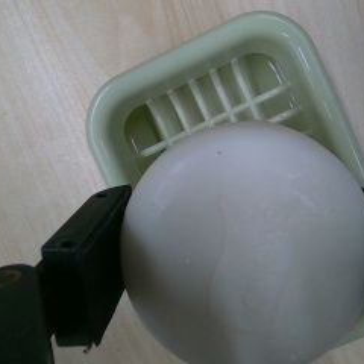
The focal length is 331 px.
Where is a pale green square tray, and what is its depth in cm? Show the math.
Position in the image: (111, 114)
Opposite edges: (94, 98), (337, 100)
Apparent size = sqrt((337 - 94)^2 + (100 - 98)^2) = 243 px
Actual size ≈ 8.3 cm
Distance = focal length * actual size / apparent size = 331 * 8.3 / 243 = 11.3 cm
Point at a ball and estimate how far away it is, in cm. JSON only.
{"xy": [249, 243], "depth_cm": 7.3}
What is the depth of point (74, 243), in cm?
6.7
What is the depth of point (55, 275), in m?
0.066
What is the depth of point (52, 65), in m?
0.145
